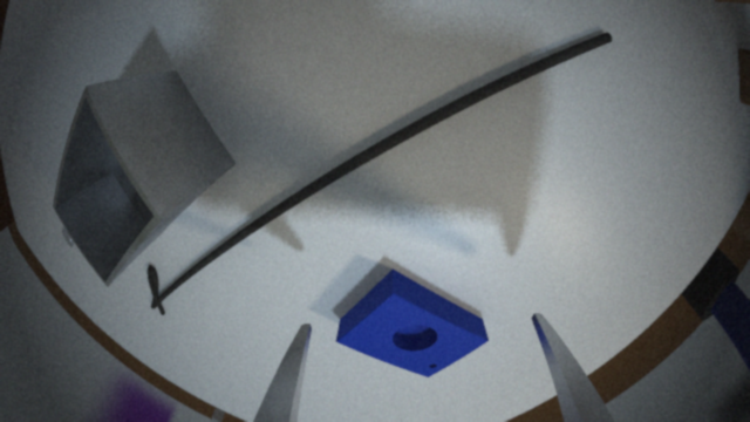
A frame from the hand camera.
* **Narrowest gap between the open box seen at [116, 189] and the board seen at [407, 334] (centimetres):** 9
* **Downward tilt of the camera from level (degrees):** 62
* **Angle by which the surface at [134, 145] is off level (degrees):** 90
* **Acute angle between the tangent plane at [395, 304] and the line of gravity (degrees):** 89
